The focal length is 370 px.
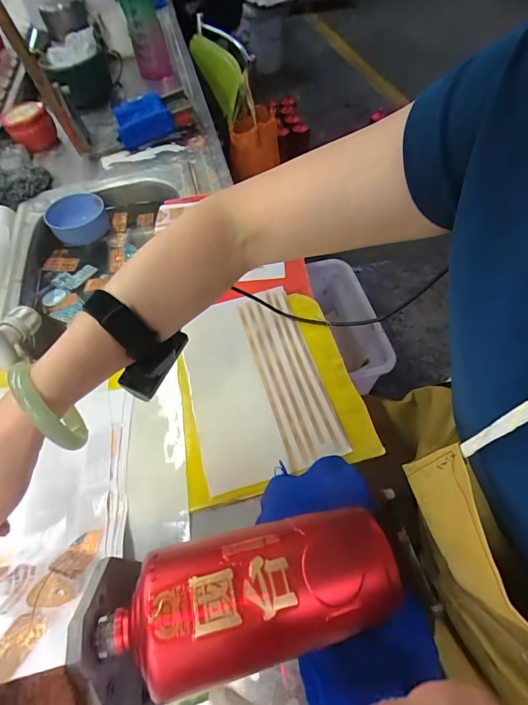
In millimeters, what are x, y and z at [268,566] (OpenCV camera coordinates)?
(3, 137, 236)

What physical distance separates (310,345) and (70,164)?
729 millimetres

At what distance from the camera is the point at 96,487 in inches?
15.85

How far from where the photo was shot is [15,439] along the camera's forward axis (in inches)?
9.57

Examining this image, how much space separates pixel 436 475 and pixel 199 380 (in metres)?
0.295

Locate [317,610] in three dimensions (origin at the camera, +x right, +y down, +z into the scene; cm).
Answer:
(3.4, 16.2, 23.1)

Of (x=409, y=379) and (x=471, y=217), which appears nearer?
(x=471, y=217)

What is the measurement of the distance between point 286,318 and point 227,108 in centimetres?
92.2

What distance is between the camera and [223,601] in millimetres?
221

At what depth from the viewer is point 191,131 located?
2.784 feet

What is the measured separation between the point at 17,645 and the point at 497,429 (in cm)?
42.1

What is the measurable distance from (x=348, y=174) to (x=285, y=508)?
0.917 feet

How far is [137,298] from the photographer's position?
285mm

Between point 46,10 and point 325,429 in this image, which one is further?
point 46,10

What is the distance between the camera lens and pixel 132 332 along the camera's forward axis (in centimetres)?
28.2

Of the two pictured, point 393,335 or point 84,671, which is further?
point 393,335

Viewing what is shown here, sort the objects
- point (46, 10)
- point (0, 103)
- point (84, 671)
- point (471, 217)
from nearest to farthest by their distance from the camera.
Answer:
point (471, 217) < point (84, 671) < point (0, 103) < point (46, 10)

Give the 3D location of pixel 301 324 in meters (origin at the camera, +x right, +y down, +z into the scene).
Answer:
(0.050, -0.038, 0.488)

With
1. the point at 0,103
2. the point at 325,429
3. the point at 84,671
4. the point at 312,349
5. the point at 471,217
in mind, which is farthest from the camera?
the point at 0,103

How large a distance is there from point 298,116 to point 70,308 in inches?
74.33

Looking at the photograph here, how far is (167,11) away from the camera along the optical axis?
1580 mm

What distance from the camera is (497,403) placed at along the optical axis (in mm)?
208

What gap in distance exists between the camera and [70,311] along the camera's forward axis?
0.620 meters
